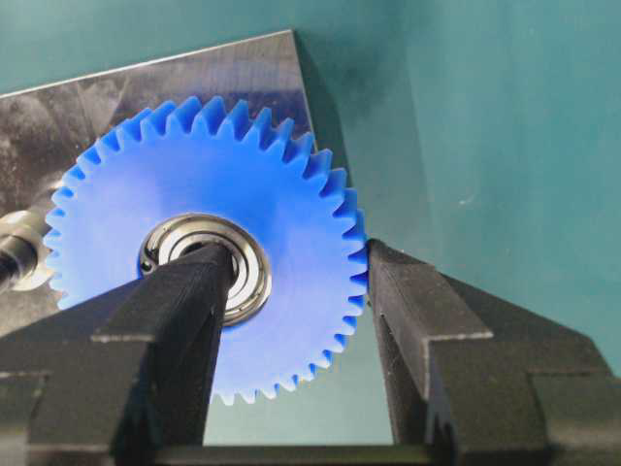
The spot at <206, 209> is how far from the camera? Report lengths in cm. The camera is 15.4 cm from the spot at <206, 209>.
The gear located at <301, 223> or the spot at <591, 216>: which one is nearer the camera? The gear located at <301, 223> sits closer.
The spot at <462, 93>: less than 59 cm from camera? yes
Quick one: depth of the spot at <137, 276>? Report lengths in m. It's 0.162 m away.
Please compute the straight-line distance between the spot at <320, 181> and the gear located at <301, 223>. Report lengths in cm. About 1.2 cm, straight-line.
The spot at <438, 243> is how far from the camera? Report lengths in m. It's about 0.263 m away.
